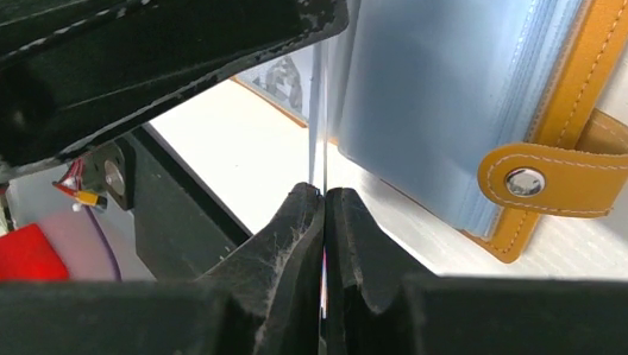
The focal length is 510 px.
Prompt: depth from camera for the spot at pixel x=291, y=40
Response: 4.6 in

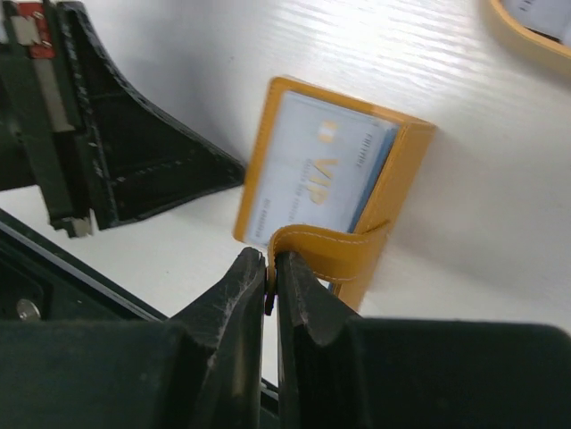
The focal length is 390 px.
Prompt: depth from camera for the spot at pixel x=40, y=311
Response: 13.4 in

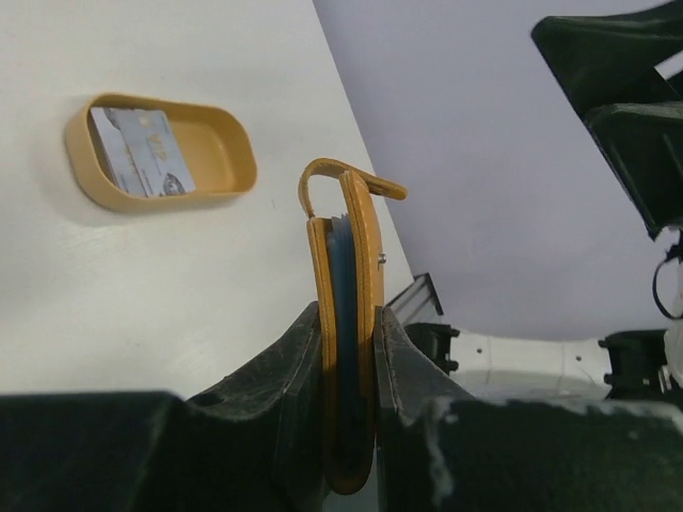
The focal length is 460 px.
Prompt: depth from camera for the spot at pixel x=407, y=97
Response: 33.0 in

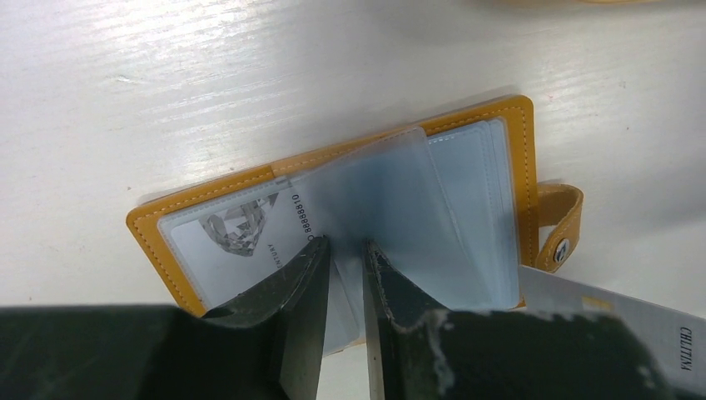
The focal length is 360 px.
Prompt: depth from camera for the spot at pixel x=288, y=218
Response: 5.6 in

